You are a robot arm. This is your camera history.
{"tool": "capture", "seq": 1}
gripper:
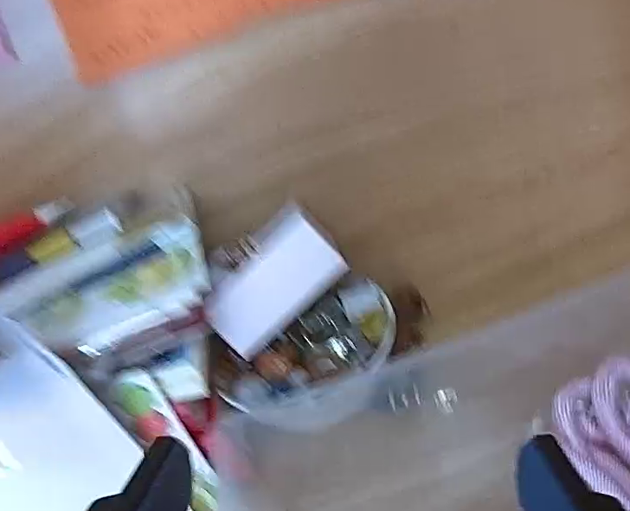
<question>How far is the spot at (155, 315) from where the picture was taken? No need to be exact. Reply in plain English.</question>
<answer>I'd estimate 20 centimetres.</answer>
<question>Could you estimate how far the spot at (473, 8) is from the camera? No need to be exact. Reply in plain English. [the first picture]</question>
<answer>About 28 centimetres.</answer>
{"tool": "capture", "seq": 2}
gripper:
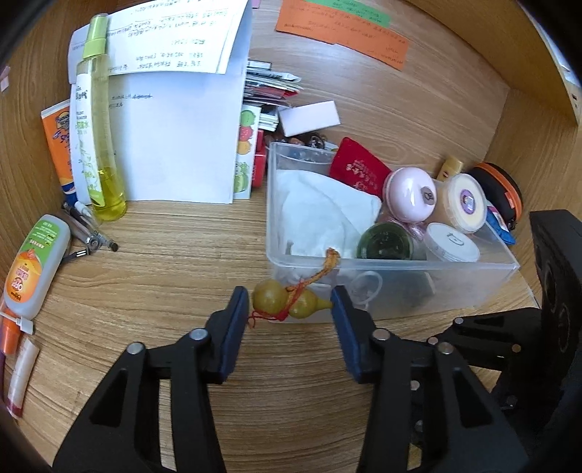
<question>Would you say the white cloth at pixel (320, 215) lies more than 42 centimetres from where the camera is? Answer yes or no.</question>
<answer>no</answer>
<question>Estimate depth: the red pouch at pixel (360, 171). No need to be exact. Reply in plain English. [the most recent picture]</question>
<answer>Roughly 22 centimetres.</answer>
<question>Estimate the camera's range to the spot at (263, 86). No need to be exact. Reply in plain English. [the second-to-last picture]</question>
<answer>Maybe 28 centimetres.</answer>
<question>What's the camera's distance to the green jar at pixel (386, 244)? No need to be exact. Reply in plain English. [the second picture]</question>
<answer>Around 14 centimetres.</answer>
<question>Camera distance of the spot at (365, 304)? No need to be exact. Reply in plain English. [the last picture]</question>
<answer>Depth: 14 centimetres.</answer>
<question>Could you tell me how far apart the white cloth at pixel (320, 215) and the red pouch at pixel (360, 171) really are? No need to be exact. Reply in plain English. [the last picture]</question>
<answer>Just about 9 centimetres.</answer>
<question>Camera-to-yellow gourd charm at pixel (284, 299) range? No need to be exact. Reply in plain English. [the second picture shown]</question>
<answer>10 centimetres.</answer>
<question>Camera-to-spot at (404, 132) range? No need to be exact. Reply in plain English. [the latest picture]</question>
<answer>The depth is 34 centimetres.</answer>
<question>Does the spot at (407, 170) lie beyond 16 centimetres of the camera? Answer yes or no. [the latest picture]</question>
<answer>yes</answer>
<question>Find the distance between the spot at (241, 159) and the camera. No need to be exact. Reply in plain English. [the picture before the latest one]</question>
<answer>About 29 centimetres from the camera.</answer>
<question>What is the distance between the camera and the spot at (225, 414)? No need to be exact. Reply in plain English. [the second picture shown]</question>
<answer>About 10 centimetres from the camera.</answer>
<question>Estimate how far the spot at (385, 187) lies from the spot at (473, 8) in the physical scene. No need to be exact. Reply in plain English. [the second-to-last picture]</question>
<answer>My estimate is 12 centimetres.</answer>
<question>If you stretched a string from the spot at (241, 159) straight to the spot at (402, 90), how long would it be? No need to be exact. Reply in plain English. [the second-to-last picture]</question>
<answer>Estimated: 10 centimetres.</answer>
